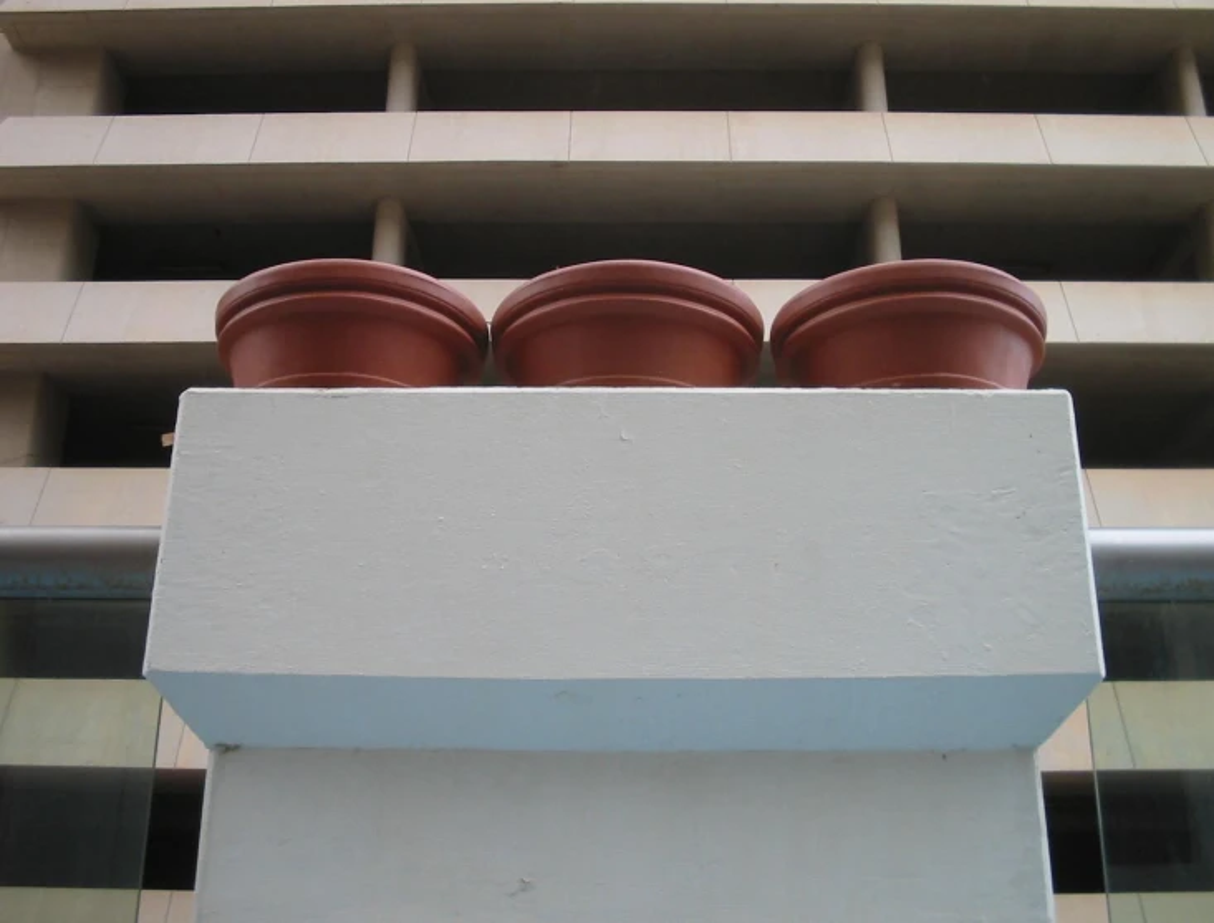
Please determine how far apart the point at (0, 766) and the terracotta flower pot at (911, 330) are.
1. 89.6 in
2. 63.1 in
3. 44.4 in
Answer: 2. 63.1 in
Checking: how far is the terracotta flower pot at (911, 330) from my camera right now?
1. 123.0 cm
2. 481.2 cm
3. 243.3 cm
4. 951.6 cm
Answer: 3. 243.3 cm
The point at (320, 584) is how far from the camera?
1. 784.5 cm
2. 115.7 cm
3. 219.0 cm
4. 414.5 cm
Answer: 3. 219.0 cm
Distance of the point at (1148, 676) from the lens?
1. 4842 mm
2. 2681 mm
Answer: 2. 2681 mm
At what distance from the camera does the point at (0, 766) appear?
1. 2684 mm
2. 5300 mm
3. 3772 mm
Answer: 1. 2684 mm
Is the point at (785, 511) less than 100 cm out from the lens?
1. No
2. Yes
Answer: 1. No
